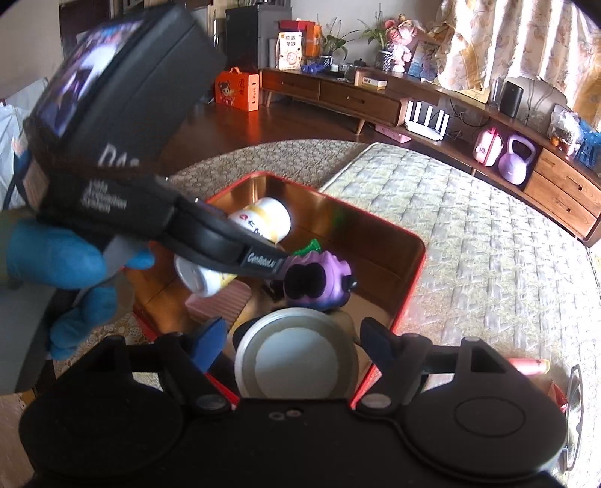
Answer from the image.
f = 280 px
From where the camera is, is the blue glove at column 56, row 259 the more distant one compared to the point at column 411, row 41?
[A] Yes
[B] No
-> [B] No
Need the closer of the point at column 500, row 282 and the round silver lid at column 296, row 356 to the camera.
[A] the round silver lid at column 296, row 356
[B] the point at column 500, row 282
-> [A] the round silver lid at column 296, row 356
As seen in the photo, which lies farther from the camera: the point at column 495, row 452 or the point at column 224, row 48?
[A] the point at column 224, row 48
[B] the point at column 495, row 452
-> [A] the point at column 224, row 48
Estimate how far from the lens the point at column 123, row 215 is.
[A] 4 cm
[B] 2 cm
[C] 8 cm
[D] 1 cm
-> [C] 8 cm
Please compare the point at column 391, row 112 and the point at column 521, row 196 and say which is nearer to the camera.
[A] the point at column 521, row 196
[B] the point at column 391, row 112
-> [A] the point at column 521, row 196
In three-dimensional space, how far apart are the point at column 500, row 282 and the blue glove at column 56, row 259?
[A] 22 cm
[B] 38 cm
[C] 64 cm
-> [B] 38 cm
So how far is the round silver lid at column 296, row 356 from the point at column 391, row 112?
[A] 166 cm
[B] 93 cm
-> [A] 166 cm
